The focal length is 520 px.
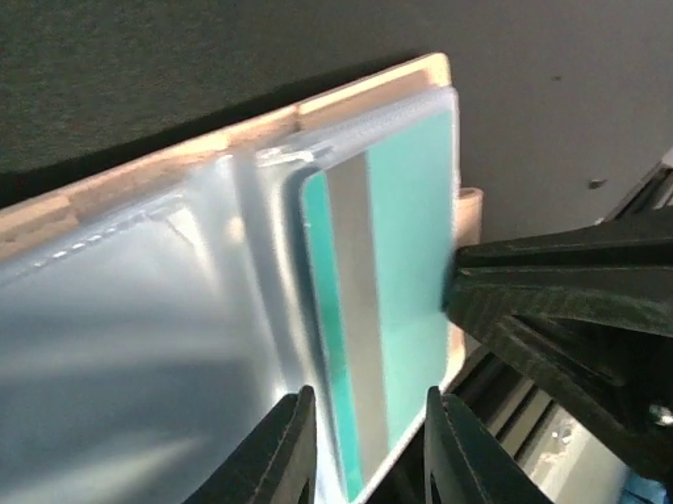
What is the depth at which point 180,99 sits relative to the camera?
82 millimetres

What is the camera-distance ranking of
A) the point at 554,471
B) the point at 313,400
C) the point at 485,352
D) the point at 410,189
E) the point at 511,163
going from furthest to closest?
1. the point at 554,471
2. the point at 485,352
3. the point at 511,163
4. the point at 410,189
5. the point at 313,400

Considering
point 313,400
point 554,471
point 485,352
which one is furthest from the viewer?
point 554,471

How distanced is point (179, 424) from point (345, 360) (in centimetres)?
3.8

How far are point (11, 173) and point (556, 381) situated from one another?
13.5cm

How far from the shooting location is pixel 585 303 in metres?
0.124

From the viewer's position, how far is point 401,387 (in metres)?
0.136

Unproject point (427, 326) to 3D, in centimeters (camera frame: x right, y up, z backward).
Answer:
(2.5, -2.0, -14.0)

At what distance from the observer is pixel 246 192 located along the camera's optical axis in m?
0.086

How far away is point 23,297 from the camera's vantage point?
65 mm

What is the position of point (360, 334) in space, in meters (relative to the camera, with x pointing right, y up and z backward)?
(0.006, -0.018, -0.116)

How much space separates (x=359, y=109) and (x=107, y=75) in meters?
0.051

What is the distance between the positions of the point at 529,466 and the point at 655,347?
0.150m

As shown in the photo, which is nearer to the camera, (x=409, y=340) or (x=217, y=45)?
(x=217, y=45)

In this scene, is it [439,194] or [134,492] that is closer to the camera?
[134,492]

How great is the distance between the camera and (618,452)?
0.466 feet

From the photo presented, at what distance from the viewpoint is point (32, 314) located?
0.217 ft

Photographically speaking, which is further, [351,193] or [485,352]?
[485,352]

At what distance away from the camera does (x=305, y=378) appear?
0.107m

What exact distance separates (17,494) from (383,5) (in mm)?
111

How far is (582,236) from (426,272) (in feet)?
0.154

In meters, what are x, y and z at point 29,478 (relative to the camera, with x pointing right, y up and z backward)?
(-0.040, -0.030, -0.070)

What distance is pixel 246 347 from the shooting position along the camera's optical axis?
0.094m
